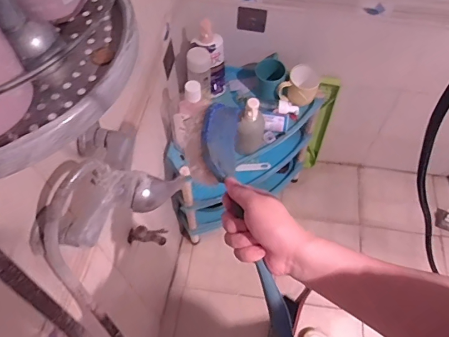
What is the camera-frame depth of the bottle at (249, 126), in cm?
101.5
